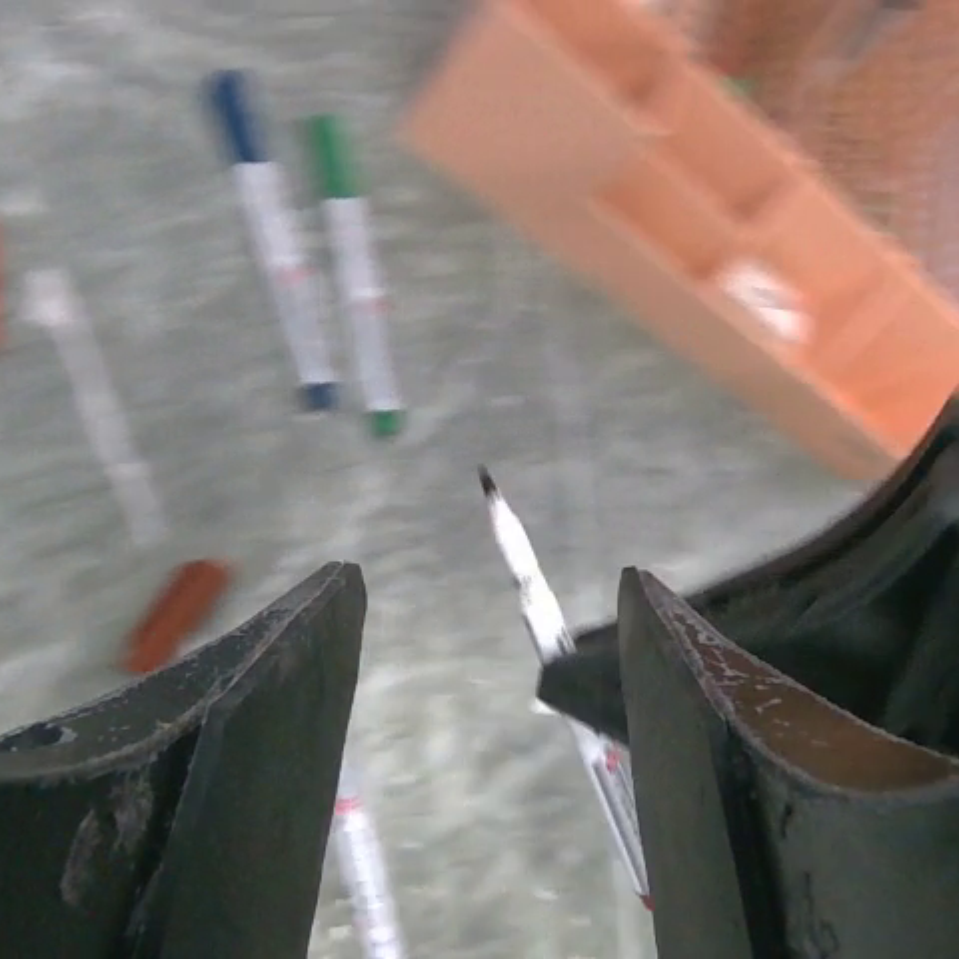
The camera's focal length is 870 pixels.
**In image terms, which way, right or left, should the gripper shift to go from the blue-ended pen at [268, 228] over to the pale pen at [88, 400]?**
Left.

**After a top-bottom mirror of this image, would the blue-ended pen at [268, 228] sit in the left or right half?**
Left.

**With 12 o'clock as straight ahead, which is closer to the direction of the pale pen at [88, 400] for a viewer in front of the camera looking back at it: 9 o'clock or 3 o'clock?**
3 o'clock.

